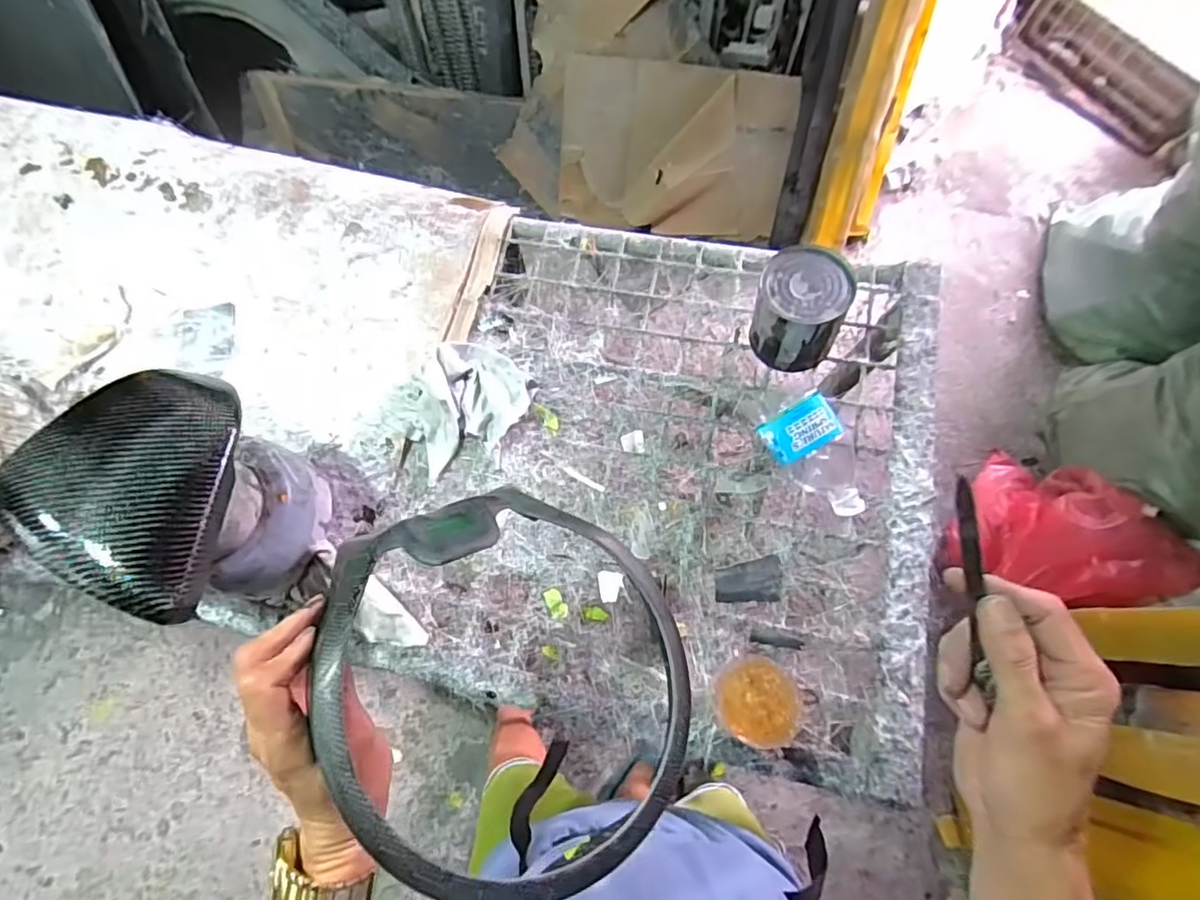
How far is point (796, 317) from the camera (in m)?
0.629
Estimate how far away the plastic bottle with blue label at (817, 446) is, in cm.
64.3
